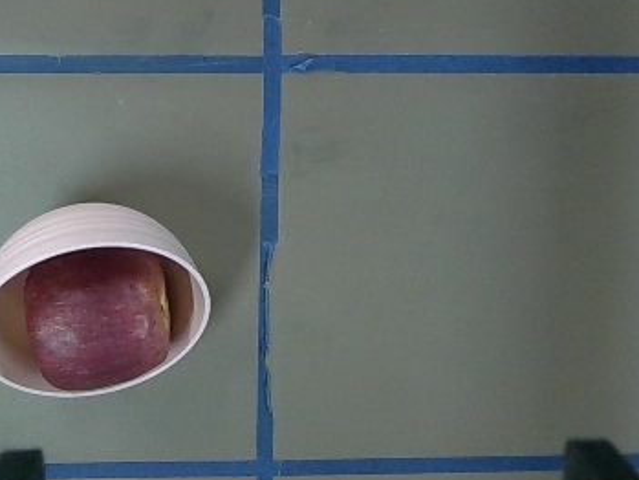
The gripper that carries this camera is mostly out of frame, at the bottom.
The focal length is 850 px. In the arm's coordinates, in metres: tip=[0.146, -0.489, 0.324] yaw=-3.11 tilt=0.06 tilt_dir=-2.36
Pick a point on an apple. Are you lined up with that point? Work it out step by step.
Apple: pixel (96, 303)
Where the gripper would land: (235, 225)
Error right in the image ≈ -0.072 m
Error up in the image ≈ -0.027 m
Image right, in the arm's axes = (cos(yaw), sin(yaw)) = (cos(-3.11), sin(-3.11)) = (-1.000, -0.032)
Image up, in the arm's axes = (-sin(yaw), cos(yaw)) = (0.032, -1.000)
Move = error right · image right + error up · image up = -0.072 · (-1.000, -0.032) + (-0.027) · (0.032, -1.000) = (0.071, 0.029) m
Target = tip + move = (0.146, -0.489) + (0.071, 0.029) = (0.217, -0.460) m
Distance to move = √(0.071² + 0.029²) = 0.077 m
Lined up (within 0.02 m)? 0.077 ≥ 0.02, so no
